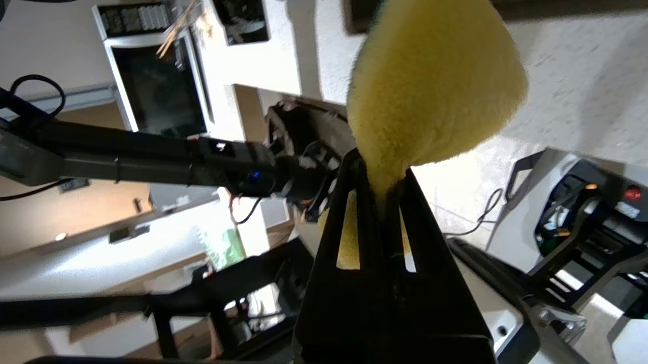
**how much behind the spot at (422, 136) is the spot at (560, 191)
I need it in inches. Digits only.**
34

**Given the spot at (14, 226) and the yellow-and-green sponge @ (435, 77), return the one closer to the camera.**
yellow-and-green sponge @ (435, 77)

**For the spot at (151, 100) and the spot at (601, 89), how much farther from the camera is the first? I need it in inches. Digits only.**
44

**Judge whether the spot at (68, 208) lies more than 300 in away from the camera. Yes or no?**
no

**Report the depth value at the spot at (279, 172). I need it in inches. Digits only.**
25

